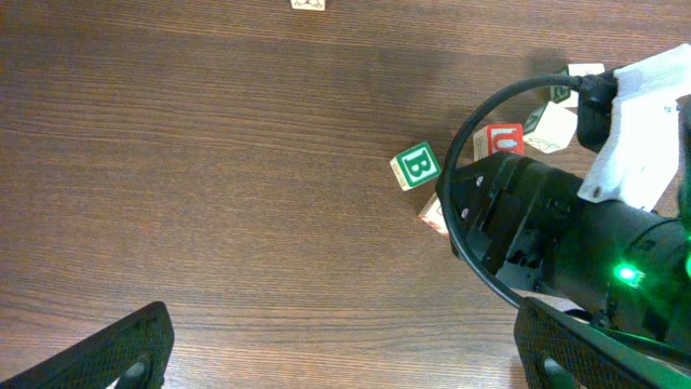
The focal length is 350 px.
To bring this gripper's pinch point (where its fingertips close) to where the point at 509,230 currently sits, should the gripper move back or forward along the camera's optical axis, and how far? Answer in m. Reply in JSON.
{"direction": "forward", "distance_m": 0.086}

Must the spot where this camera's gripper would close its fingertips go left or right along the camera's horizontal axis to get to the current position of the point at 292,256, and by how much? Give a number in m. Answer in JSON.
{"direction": "left", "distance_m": 0.047}

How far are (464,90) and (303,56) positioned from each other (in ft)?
0.504

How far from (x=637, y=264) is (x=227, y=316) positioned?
290 millimetres

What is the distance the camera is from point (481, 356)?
0.311 m

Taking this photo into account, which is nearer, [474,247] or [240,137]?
[474,247]

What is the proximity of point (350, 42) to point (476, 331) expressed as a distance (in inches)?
11.34

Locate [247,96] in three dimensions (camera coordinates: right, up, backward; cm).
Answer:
(-9.1, 9.1, -32.3)

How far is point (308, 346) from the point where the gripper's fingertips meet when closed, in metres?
0.237

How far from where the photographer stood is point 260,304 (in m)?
0.310

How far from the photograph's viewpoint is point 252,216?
315mm

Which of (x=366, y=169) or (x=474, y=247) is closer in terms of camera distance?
(x=474, y=247)

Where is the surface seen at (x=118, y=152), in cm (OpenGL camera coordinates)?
(-20.7, 3.9, -31.7)

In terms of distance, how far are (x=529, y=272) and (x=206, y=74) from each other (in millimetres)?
307

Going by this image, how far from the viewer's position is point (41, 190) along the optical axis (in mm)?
313

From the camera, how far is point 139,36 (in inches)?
12.79

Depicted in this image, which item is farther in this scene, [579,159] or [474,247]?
[579,159]

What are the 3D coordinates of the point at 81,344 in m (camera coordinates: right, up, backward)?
(-0.052, -0.029, -0.068)

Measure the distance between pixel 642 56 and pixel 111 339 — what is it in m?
0.454

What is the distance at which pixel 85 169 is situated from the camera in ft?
1.034

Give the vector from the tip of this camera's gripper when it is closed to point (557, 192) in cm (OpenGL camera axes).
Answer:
(10.8, 3.5, -8.1)

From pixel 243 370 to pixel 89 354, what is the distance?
0.895 feet

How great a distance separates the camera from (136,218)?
31.3 centimetres

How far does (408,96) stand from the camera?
0.326m

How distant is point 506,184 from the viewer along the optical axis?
0.192 meters
